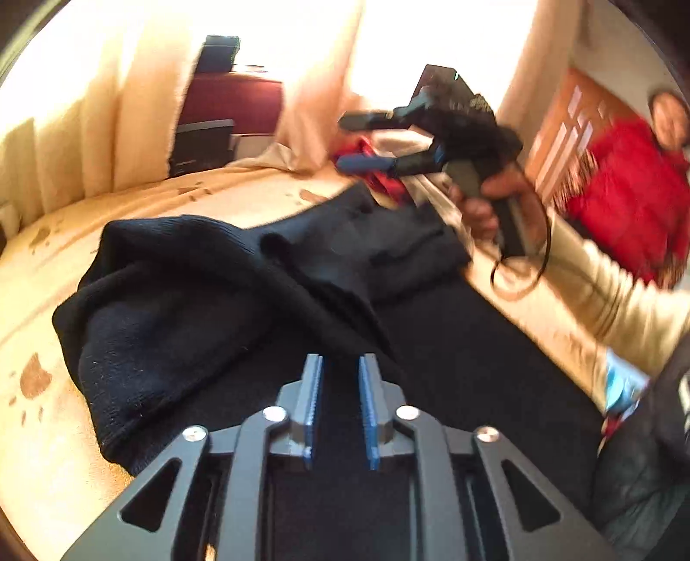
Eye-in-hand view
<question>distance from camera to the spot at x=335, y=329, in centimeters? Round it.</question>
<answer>17</answer>
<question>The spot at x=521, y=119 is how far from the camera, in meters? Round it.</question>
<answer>0.67</answer>
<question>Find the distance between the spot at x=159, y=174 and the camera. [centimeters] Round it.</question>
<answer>28</answer>
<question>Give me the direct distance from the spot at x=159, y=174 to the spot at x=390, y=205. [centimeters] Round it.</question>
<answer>35</answer>
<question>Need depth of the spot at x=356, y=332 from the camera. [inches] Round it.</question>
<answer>7</answer>
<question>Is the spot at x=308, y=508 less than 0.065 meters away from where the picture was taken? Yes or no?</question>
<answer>No.</answer>
